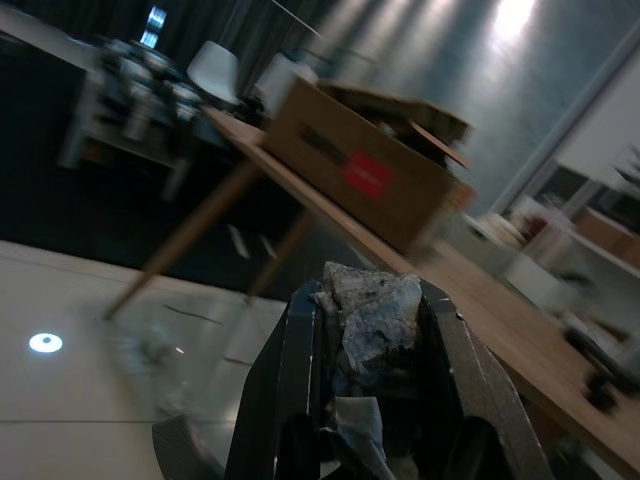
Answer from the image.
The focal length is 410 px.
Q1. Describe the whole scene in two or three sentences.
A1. A tilted, blurry view shows a dim room with a long wooden table and an open carton on top of it. Dark gripper jaws at the bottom hold something crumpled and greyish. Pale shiny floor tiles, a dark floor area and some white chairs are visible to the left and behind.

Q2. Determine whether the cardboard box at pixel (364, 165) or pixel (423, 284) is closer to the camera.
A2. pixel (423, 284)

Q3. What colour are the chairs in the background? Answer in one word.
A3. White

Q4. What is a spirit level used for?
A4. Checking whether a surface is level

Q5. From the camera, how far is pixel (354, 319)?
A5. around 0.086 m

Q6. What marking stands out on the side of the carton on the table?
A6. There is a red rectangular patch on its side.

